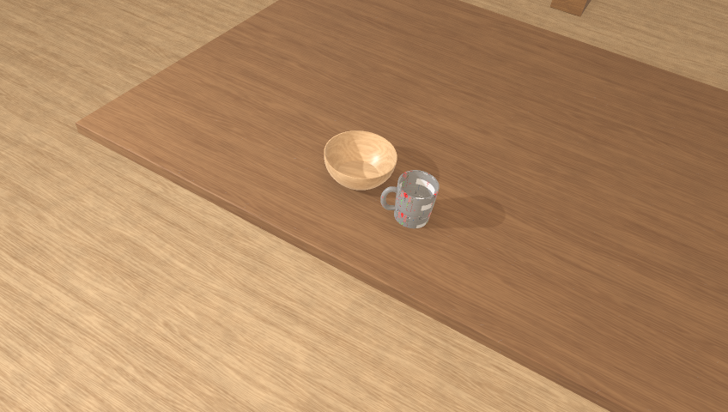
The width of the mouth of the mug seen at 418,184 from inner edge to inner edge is 7 cm.
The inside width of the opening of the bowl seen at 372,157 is 14 cm.
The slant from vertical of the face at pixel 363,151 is 38 deg.
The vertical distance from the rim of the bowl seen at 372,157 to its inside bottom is 6 cm.
